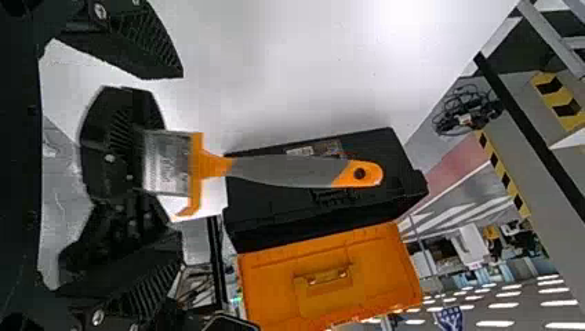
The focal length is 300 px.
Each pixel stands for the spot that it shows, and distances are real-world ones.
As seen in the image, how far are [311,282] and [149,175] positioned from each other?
497 millimetres

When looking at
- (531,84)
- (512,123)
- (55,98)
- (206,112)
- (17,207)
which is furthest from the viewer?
(512,123)

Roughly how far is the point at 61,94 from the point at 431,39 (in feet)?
1.506

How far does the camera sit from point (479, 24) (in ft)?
1.283

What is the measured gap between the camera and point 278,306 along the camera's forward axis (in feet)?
1.976

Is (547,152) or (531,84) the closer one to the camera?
(547,152)

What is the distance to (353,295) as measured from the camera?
0.628 metres

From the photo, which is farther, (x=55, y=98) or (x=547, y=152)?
(x=547, y=152)

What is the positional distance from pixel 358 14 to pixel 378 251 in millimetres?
520

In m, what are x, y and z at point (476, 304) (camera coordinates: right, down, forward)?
(4.214, 3.211, 6.785)

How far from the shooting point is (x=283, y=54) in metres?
0.361

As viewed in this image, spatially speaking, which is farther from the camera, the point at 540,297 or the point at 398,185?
the point at 540,297

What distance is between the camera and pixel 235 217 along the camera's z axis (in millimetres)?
470

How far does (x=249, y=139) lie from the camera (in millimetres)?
513

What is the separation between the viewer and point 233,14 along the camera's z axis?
0.299 metres

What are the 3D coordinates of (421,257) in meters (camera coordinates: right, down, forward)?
(2.939, 2.126, 6.791)

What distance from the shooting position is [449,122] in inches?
89.58

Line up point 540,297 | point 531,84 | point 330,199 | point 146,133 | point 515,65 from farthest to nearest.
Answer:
point 540,297 → point 531,84 → point 515,65 → point 330,199 → point 146,133

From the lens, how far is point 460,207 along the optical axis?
205.88 inches

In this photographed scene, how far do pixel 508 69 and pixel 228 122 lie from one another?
6.845ft

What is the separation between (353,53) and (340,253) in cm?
45.1

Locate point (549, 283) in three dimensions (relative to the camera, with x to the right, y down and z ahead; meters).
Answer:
(6.397, 2.974, 7.382)

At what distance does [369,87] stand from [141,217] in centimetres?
35.8
